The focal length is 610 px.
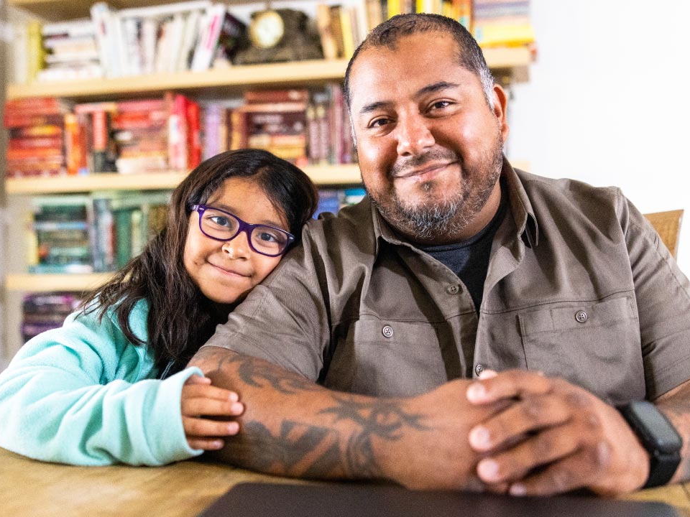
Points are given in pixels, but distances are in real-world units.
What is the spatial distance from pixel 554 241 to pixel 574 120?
5.28 ft

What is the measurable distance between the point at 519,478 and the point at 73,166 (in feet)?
8.35

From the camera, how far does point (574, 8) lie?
2.53 m

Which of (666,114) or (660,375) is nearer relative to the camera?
(660,375)

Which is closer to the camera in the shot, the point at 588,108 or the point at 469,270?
the point at 469,270

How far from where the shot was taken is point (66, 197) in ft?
9.01

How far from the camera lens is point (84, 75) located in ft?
8.82

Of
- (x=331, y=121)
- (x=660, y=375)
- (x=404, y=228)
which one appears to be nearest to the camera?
(x=660, y=375)

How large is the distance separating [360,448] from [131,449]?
30 centimetres

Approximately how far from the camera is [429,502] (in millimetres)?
606

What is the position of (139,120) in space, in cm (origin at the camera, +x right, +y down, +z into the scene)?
(-87, -59, 262)

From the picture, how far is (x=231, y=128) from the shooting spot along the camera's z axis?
258 cm

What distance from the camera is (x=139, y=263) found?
140 cm

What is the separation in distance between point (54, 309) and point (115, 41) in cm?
121

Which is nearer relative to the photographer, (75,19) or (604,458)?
(604,458)

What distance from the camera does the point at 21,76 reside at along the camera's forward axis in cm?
280

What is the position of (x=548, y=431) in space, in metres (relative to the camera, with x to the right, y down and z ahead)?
(0.23, 0.19, 0.66)

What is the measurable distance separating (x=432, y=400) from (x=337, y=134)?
1.85m

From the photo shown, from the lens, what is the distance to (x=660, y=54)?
2468 mm

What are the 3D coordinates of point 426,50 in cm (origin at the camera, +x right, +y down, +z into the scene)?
(16, -42, 121)

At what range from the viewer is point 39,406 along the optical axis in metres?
0.85

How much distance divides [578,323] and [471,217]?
1.01 ft

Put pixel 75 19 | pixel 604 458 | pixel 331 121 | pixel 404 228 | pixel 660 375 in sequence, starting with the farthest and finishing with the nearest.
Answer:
1. pixel 75 19
2. pixel 331 121
3. pixel 404 228
4. pixel 660 375
5. pixel 604 458
